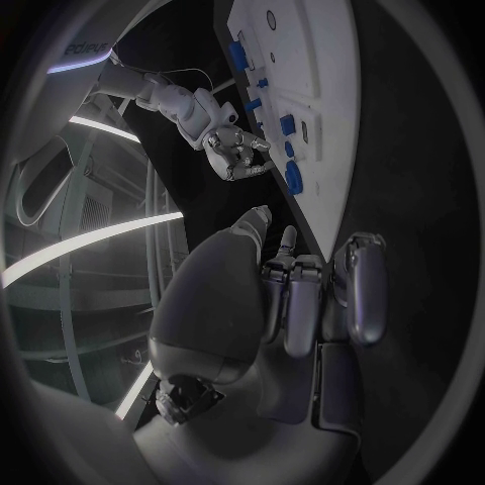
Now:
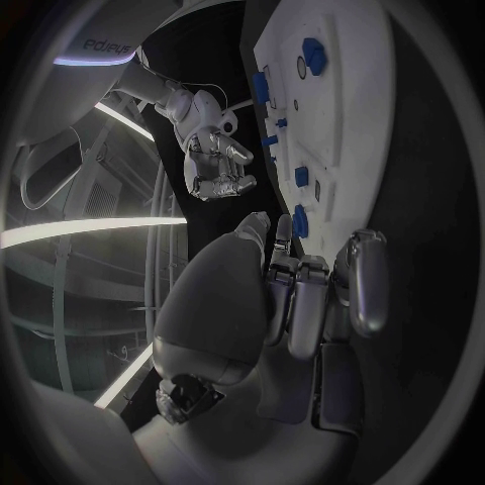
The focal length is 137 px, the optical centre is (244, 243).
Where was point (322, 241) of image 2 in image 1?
[318, 188]
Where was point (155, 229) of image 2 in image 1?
[152, 229]
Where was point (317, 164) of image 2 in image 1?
[301, 106]
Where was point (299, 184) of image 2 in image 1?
[286, 133]
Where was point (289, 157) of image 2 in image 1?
[274, 115]
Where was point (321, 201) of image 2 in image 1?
[310, 141]
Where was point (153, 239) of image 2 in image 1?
[151, 240]
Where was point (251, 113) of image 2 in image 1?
[234, 89]
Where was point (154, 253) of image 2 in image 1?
[154, 252]
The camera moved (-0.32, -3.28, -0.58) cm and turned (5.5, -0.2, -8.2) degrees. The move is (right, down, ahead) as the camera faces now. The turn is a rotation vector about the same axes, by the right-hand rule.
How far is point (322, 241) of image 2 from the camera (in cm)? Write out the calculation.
Same point in image 1: (318, 188)
Lens distortion: too large to triangulate
Depth by eye ≈ 19.9 cm
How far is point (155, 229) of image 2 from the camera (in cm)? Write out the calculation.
Same point in image 1: (152, 229)
Lens distortion: too large to triangulate
Depth by eye ≈ 224.0 cm
